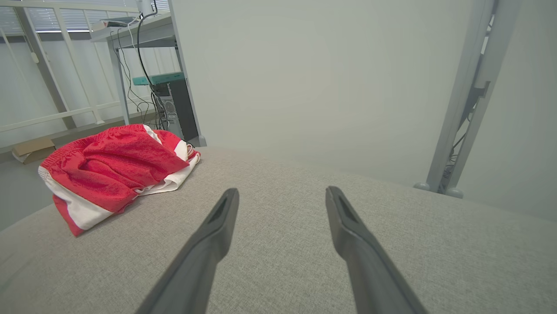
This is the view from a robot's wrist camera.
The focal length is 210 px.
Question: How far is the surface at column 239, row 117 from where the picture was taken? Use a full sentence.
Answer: Seen from the camera, the surface at column 239, row 117 lies at a depth of 85.3 centimetres.

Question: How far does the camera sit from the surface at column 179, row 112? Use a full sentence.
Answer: The depth of the surface at column 179, row 112 is 133.6 centimetres.

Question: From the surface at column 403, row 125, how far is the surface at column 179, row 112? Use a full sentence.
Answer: The straight-line distance between the surface at column 403, row 125 and the surface at column 179, row 112 is 123.8 centimetres.

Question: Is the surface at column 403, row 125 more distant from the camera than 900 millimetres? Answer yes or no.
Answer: No

